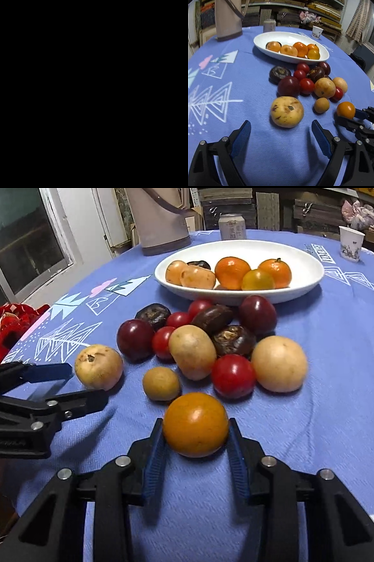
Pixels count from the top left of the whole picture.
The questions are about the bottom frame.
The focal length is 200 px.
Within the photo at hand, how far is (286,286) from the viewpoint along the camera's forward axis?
0.208 metres

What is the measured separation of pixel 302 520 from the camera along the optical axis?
0.254 ft

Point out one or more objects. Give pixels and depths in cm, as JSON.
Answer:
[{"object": "round orange fruit", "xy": [195, 424], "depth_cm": 10.0}]

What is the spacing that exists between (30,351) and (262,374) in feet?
1.295

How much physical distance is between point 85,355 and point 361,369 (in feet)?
0.827

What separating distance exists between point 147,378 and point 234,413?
0.228 feet

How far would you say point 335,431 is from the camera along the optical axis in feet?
0.344

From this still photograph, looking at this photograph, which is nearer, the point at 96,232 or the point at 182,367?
the point at 182,367

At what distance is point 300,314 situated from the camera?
19.4 centimetres

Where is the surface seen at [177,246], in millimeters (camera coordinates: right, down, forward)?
(-32, -376, 491)

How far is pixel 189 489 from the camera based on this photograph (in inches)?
4.22

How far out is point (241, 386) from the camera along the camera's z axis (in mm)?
129

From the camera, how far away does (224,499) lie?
3.86 inches

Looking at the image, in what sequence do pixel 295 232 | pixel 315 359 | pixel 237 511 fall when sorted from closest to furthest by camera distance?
pixel 237 511 → pixel 315 359 → pixel 295 232

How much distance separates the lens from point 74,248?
1074mm

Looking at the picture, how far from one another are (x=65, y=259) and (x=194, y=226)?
1.006 meters

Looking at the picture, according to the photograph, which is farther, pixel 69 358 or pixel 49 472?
pixel 69 358

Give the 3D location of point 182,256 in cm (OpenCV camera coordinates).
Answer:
(-1.0, -22.2, 32.2)
